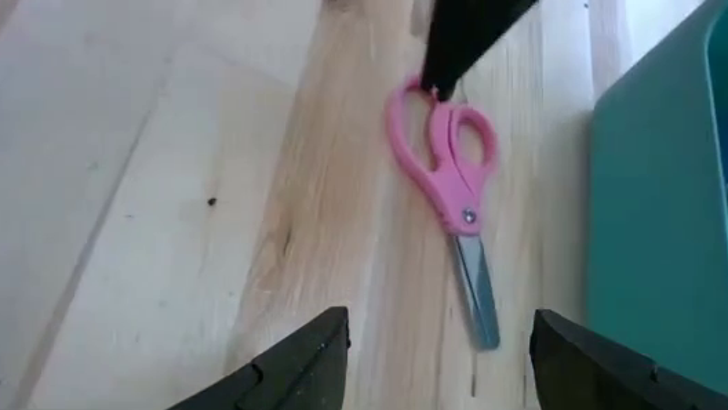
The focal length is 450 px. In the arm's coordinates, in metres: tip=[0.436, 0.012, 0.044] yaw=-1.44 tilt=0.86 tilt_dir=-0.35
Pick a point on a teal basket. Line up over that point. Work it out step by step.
Teal basket: pixel (651, 206)
Going straight down, the gripper lands at: (350, 356)
Offset right in the picture ≈ 0.114 m
Offset up in the picture ≈ 0.064 m
Picture right, in the arm's axes = (cos(yaw), sin(yaw)) = (cos(-1.44), sin(-1.44)) = (0.130, -0.991)
Picture up, in the arm's axes = (-sin(yaw), cos(yaw)) = (0.991, 0.130)
Move = offset right × picture right + offset up × picture up = 0.114 × (0.130, -0.991) + 0.064 × (0.991, 0.130) = (0.078, -0.105) m
Goal = tip + move = (0.436, 0.012) + (0.078, -0.105) = (0.514, -0.093) m
Length of the move = √(0.078² + (-0.105)²) = 0.131 m
Lined up before moving (within 0.02 m)? 0.131 ≥ 0.02, so no
